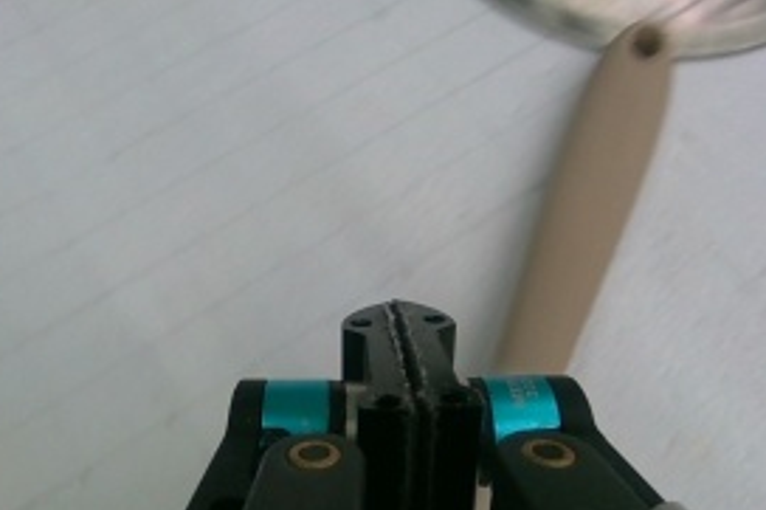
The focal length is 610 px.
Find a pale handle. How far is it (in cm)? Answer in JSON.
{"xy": [609, 142], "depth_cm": 17.4}
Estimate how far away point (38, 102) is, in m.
0.186
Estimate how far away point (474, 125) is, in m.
0.178
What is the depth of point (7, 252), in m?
0.169
